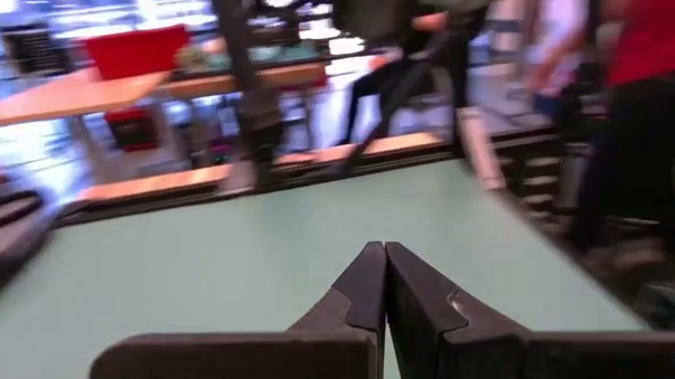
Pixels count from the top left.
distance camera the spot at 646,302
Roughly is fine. 0.33 meters
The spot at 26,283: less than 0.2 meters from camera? no
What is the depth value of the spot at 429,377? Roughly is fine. 0.06 meters
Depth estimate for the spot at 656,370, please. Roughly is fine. 0.03 meters
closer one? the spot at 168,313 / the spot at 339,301 the spot at 339,301
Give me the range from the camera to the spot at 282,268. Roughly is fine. 0.48 meters
